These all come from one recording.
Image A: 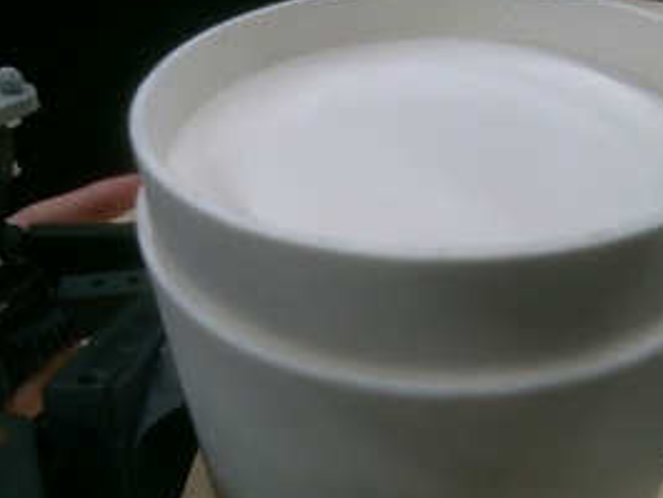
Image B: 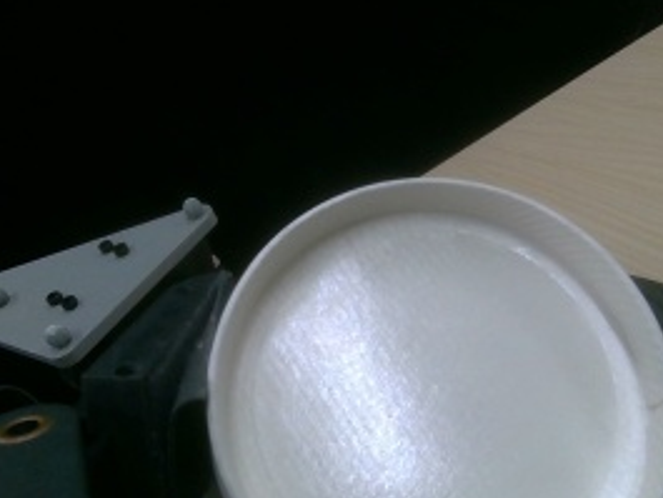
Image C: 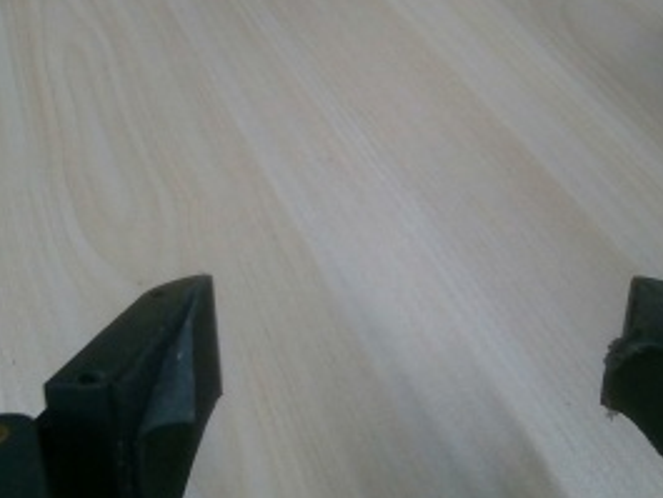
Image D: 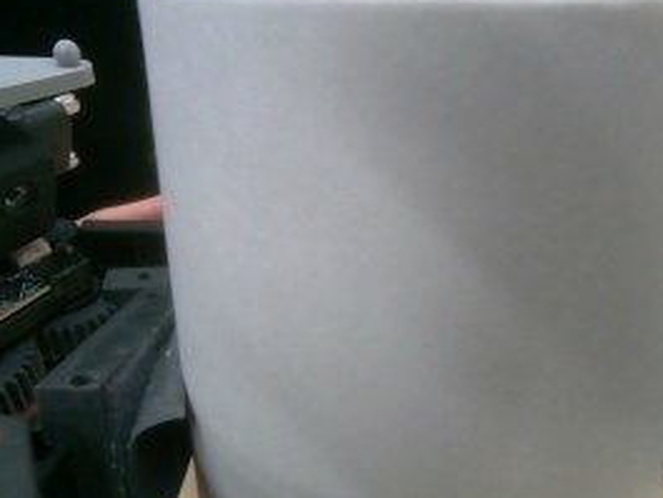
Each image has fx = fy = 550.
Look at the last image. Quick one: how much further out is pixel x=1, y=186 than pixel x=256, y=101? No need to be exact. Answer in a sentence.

Depth difference is 96 mm.

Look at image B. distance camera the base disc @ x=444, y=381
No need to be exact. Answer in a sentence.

I'd estimate 75 mm.

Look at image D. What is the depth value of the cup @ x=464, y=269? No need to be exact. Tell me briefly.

44 mm.

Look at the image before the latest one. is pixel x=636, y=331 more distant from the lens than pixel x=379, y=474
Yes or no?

no

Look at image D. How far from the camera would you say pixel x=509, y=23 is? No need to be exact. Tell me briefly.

37 mm from the camera.

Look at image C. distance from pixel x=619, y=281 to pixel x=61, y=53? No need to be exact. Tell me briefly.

Roughly 226 mm.

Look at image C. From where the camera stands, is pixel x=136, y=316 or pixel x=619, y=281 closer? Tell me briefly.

Looks like pixel x=136, y=316.

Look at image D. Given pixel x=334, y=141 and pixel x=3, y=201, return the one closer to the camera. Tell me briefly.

Looks like pixel x=334, y=141.

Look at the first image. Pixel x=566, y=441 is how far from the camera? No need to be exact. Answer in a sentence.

Its depth is about 50 mm.

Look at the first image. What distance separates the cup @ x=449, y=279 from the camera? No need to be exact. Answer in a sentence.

Its depth is about 41 mm.

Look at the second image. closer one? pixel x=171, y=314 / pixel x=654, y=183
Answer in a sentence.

That's pixel x=171, y=314.

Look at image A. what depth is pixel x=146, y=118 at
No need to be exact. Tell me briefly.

Roughly 65 mm.

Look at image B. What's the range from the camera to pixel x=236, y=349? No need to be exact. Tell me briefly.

Roughly 78 mm.

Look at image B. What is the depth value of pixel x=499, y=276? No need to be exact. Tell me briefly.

Maybe 82 mm.

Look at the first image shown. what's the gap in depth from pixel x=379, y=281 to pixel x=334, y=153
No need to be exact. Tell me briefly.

Around 30 mm, I think.

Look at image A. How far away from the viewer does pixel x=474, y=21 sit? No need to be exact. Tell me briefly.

Roughly 88 mm from the viewpoint.

